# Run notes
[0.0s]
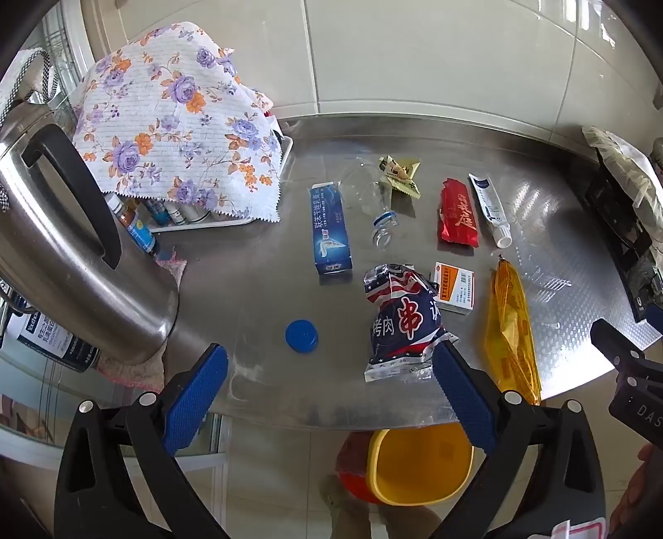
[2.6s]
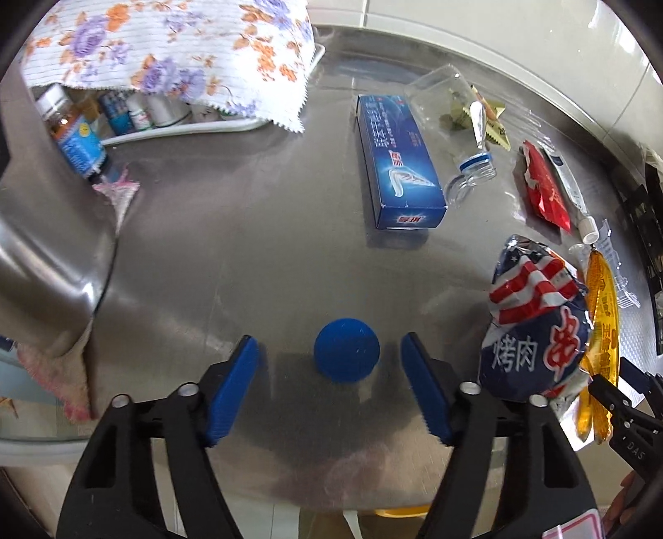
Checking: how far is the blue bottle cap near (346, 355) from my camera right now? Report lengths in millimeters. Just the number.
115
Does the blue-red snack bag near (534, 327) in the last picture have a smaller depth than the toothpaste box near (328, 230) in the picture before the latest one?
Yes
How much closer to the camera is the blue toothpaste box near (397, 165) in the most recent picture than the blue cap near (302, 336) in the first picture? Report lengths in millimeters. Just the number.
99
